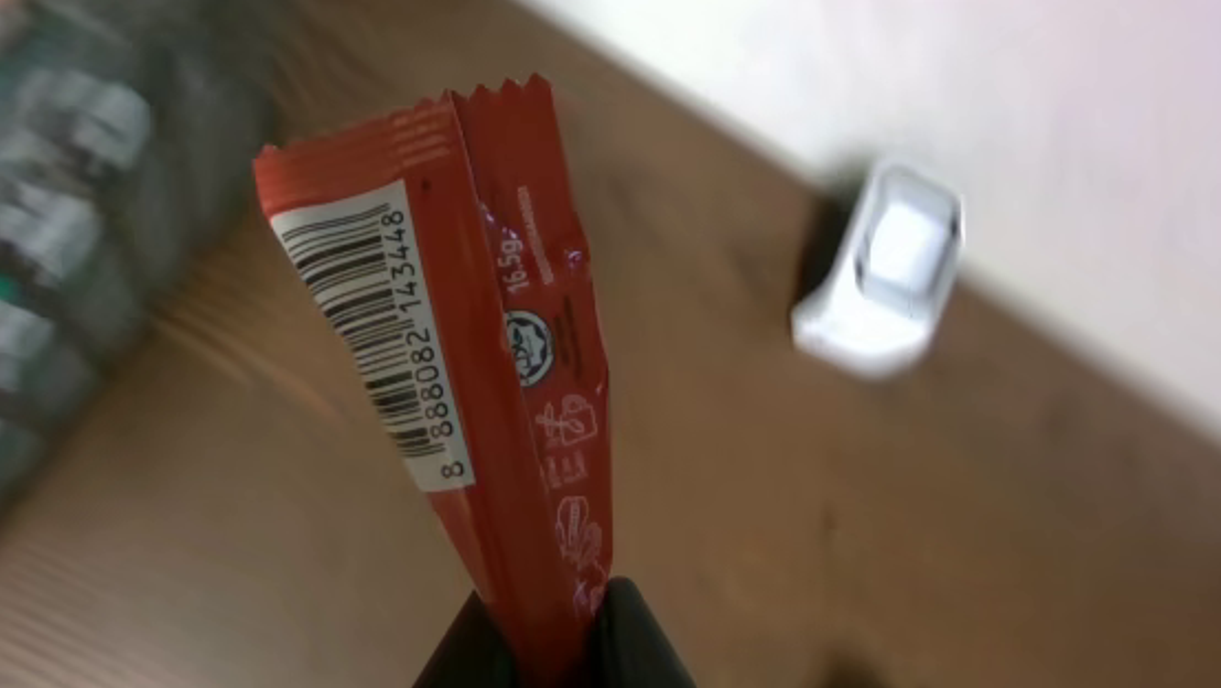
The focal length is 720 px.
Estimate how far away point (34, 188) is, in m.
0.365
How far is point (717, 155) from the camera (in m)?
0.576
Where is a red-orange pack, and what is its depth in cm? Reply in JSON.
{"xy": [419, 208], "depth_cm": 7.4}
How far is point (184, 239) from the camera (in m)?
0.417
